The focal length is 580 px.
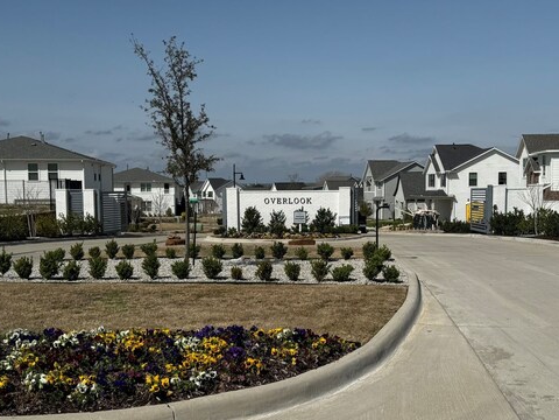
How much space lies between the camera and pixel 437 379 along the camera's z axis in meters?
5.85

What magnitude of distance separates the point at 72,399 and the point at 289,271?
7881mm

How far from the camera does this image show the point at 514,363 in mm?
6464

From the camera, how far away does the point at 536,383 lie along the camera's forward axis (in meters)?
5.78

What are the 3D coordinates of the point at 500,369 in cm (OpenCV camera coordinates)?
(231, 167, 623)

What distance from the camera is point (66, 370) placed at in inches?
195

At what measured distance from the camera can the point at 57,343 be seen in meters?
5.88

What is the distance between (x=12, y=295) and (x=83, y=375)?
6.20m

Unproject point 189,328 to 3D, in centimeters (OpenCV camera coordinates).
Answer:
(-119, 155, 757)

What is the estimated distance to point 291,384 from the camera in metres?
5.11

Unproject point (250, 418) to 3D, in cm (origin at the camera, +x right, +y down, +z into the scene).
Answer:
(-23, 169, 472)

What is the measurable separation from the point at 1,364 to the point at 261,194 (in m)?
28.9

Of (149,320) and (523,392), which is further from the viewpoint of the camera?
(149,320)

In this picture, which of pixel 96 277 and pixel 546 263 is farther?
pixel 546 263

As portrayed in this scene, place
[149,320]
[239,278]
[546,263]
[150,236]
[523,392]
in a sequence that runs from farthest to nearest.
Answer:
[150,236], [546,263], [239,278], [149,320], [523,392]

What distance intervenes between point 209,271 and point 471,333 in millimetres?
5937

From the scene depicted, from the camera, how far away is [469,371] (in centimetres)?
613

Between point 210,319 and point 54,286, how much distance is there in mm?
4842

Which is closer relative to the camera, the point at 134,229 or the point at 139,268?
the point at 139,268

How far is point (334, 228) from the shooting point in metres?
31.3

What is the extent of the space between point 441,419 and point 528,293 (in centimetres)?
735

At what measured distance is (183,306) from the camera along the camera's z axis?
924 cm

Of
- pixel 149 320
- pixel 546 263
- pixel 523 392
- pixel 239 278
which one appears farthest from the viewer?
pixel 546 263
